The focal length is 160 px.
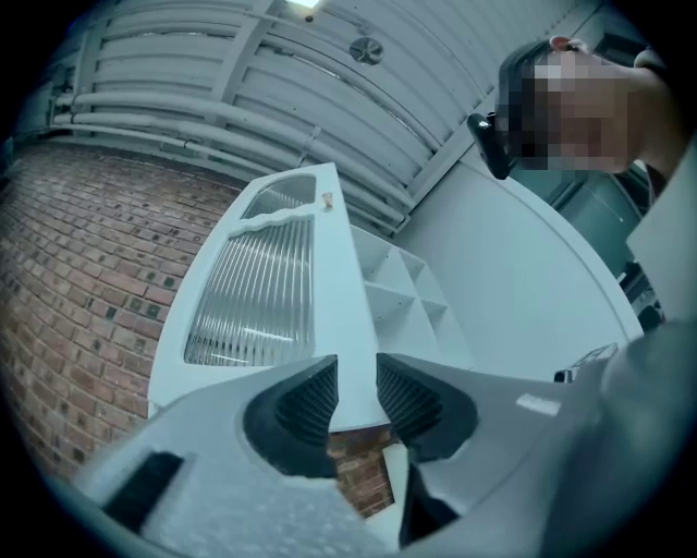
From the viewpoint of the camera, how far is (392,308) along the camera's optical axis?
674 mm

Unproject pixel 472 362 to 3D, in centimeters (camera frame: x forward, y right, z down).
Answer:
(61.0, 55.6, 39.0)

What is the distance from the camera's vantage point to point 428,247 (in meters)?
1.363

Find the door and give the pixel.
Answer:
[328, 283]

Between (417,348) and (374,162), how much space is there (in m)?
1.559

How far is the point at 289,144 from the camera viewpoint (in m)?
0.871

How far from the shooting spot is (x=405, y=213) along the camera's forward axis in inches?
56.65

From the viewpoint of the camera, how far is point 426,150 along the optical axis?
1291mm

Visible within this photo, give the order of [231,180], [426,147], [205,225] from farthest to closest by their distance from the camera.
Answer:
1. [426,147]
2. [231,180]
3. [205,225]

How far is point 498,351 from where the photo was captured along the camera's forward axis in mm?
724

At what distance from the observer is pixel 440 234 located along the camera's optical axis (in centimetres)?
128.1

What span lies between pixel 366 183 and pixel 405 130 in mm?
657

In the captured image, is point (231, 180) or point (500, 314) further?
point (231, 180)

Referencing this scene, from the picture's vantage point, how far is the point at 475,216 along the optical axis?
1.031m

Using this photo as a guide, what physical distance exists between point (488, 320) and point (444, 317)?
36.6 centimetres

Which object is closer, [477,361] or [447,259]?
[477,361]

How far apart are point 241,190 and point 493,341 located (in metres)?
1.859

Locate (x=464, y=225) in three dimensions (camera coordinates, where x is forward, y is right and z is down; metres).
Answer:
(1.103, 0.880, -0.414)
